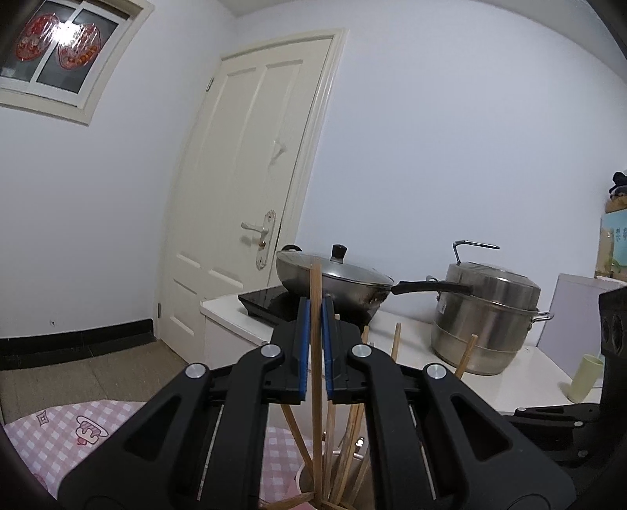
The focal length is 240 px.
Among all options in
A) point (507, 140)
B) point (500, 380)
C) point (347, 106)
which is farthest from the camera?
point (347, 106)

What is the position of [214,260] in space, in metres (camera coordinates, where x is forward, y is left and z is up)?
(1.148, 0.507, -0.092)

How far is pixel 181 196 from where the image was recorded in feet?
4.210

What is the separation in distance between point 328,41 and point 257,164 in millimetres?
788

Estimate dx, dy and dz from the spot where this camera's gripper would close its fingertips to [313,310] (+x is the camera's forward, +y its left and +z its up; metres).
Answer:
(-0.009, 0.001, 0.000)

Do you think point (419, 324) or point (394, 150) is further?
point (394, 150)

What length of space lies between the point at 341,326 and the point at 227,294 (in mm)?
1124

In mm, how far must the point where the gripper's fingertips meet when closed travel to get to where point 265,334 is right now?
379

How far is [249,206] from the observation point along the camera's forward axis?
3.508 feet

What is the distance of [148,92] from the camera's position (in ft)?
3.242

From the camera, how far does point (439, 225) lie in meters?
0.761

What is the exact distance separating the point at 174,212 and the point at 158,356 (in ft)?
3.043

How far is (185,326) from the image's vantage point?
1.246 metres

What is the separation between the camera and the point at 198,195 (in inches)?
48.11

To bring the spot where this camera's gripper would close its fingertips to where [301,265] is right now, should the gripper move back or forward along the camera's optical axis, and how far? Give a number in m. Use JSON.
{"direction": "forward", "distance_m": 0.414}

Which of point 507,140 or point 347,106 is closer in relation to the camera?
point 507,140

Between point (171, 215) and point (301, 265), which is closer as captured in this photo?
point (301, 265)

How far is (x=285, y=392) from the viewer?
6.6cm

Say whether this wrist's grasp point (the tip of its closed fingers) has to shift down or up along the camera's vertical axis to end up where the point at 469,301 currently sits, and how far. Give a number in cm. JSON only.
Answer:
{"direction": "down", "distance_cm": 9.4}

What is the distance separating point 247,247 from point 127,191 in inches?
33.82

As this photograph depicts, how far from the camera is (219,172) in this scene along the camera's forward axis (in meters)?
1.164

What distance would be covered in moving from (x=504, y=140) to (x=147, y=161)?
181.9cm

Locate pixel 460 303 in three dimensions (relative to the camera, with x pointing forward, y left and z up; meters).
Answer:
(0.463, -0.326, -0.138)

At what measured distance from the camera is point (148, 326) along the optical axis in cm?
135.0

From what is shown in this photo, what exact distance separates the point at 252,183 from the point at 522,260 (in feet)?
3.826

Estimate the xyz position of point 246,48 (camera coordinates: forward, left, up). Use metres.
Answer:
(1.162, 0.453, 1.267)

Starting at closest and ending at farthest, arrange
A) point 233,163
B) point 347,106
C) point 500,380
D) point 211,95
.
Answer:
point 500,380 < point 347,106 < point 233,163 < point 211,95
